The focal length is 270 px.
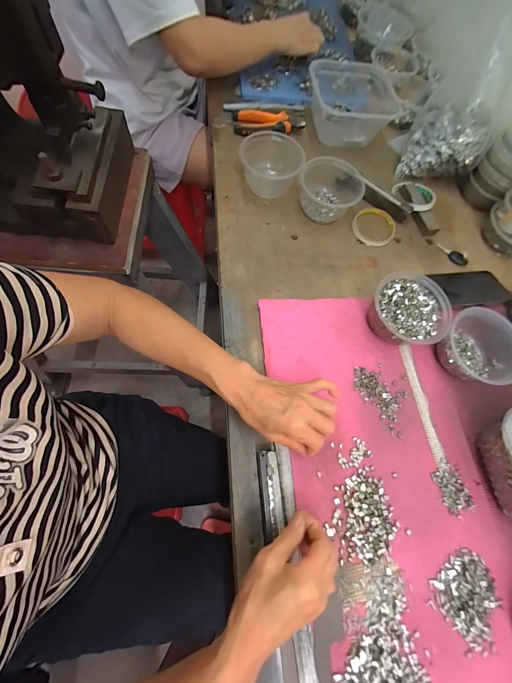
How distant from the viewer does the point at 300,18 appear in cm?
61.2

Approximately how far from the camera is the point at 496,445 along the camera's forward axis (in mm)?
360

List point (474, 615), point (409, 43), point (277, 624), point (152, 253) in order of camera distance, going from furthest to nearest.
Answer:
1. point (152, 253)
2. point (409, 43)
3. point (474, 615)
4. point (277, 624)

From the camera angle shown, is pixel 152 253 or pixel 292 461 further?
pixel 152 253

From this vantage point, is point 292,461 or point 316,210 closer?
point 292,461

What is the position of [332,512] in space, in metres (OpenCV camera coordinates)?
(0.096, 0.216, 0.343)

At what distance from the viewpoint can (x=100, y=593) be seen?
383 millimetres

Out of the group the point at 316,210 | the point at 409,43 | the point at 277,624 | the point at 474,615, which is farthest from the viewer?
the point at 409,43

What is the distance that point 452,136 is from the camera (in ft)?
1.752

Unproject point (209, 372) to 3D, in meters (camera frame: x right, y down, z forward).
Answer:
(-0.055, 0.037, 0.322)

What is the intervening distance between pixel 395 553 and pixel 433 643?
0.302 ft

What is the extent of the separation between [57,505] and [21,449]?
0.084 metres

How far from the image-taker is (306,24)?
613 millimetres

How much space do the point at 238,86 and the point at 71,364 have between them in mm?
897

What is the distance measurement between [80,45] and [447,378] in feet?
3.340

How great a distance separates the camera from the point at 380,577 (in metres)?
0.324

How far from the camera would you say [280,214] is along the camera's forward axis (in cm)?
50.9

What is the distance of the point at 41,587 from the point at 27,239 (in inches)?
19.72

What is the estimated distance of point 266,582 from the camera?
24.7cm

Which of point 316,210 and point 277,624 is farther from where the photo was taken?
point 316,210

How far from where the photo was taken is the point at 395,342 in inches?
17.22

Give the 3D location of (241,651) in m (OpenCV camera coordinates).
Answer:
(-0.012, 0.258, 0.225)

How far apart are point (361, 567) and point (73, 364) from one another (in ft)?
3.056
